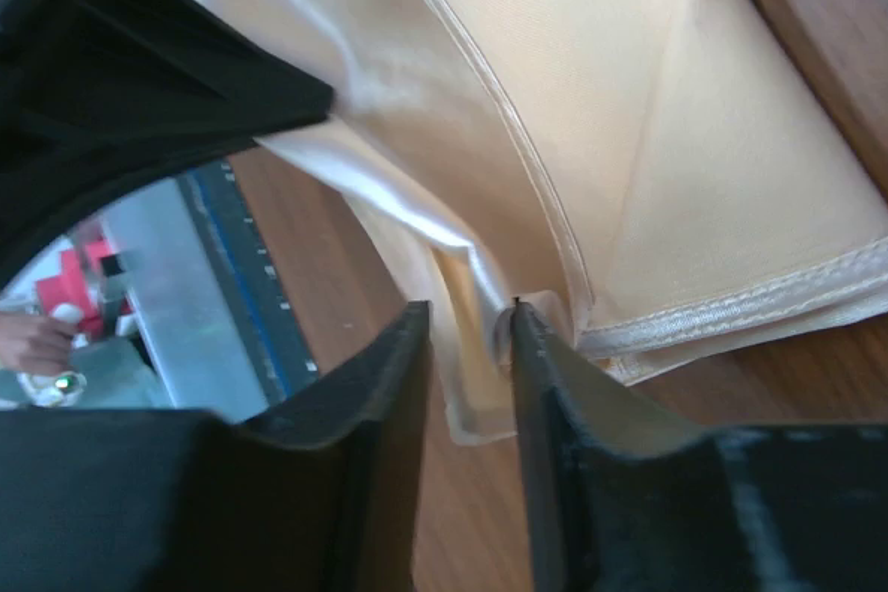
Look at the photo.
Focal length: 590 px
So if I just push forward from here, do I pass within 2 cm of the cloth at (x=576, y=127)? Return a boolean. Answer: False
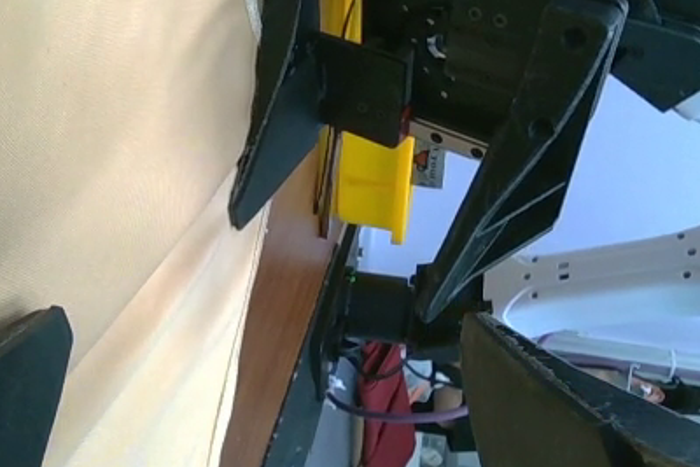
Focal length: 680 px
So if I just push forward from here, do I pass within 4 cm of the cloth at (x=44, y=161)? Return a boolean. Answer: False
